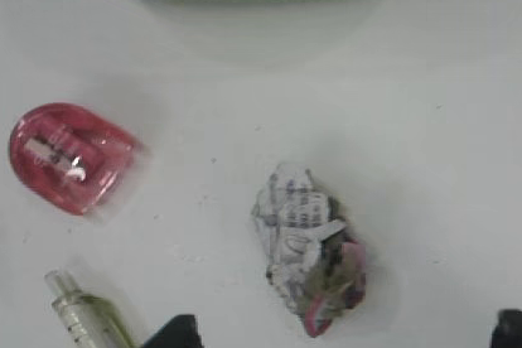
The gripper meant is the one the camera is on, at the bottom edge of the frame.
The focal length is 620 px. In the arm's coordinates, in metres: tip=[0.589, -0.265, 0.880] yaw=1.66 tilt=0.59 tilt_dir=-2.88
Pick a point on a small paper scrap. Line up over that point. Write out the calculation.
Small paper scrap: at (315, 269)
Where the gripper would land: (367, 314)
Error right in the picture ~ -0.016 m
Error up in the picture ~ 0.015 m
Picture right, in the arm's axes = (cos(yaw), sin(yaw)) = (cos(1.66), sin(1.66)) = (-0.089, 0.996)
Picture up, in the arm's axes = (-sin(yaw), cos(yaw)) = (-0.996, -0.089)
Move = error right * picture right + error up * picture up = -0.016 * (-0.089, 0.996) + 0.015 * (-0.996, -0.089) = (-0.014, -0.017) m
Target = tip + move = (0.589, -0.265) + (-0.014, -0.017) = (0.575, -0.282) m
Distance to move = sqrt((-0.014)**2 + (-0.017)**2) = 0.022 m
Lined up to begin with (within 0.02 m)? 0.022 >= 0.02, so no
